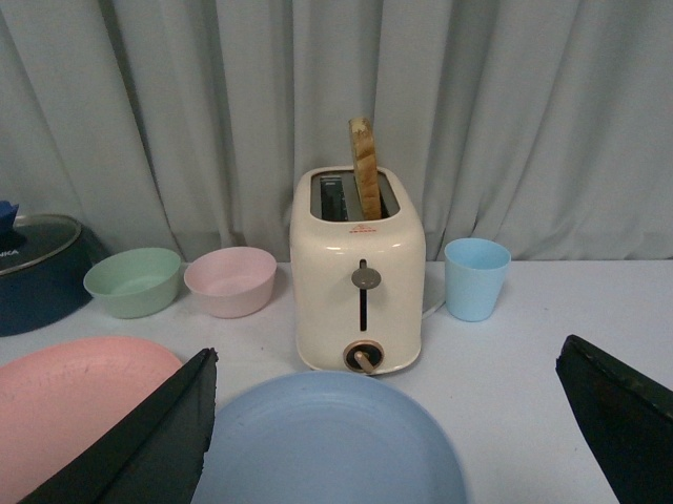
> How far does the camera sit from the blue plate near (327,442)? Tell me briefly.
36.4 cm or so.
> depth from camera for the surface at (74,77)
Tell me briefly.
Depth: 46.7 cm.
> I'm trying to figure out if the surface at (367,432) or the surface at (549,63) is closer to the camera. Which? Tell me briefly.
Looks like the surface at (367,432).
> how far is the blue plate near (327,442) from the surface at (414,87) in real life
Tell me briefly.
Just about 38.3 cm.
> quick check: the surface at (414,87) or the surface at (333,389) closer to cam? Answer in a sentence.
It looks like the surface at (333,389) is nearer.
